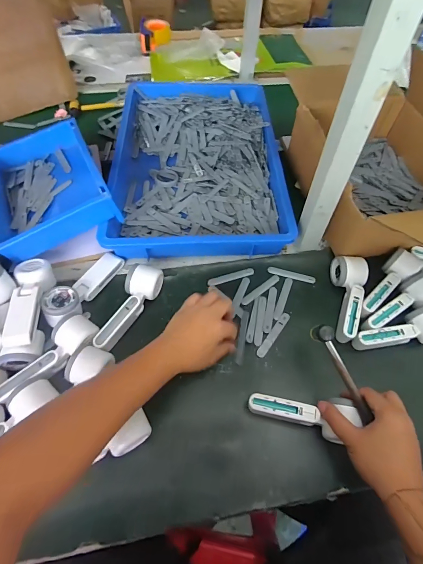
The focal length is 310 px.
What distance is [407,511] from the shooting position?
0.354m

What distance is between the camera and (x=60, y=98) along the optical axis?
919 millimetres

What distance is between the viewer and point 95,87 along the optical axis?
98.5cm

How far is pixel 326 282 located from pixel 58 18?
2516 mm

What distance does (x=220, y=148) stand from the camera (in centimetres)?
77.1

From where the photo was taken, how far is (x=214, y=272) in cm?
63.3

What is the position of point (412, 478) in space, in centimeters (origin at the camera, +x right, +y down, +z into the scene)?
(23.3, 22.5, 37.1)

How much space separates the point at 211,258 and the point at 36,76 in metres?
0.724

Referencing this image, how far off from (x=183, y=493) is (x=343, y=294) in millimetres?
427

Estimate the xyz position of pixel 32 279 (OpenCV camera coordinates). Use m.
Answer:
(-0.313, -0.008, 0.563)

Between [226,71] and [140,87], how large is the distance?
0.369 m

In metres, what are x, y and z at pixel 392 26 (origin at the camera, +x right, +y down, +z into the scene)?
(0.190, -0.268, 0.300)

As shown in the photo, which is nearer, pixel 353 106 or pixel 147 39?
pixel 353 106

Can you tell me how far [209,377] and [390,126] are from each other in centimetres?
75.6

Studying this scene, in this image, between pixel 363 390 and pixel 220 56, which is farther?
pixel 220 56

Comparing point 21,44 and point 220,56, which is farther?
point 220,56

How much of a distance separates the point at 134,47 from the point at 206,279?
105.1 centimetres

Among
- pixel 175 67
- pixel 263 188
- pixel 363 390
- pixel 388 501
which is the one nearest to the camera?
pixel 388 501

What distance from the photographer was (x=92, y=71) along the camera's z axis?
41.81 inches

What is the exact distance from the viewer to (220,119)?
79.2 centimetres

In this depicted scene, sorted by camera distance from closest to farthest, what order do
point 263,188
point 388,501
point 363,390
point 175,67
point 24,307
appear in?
point 388,501 < point 363,390 < point 24,307 < point 263,188 < point 175,67

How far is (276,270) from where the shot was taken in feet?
2.103

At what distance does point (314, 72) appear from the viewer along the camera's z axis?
2.125 ft
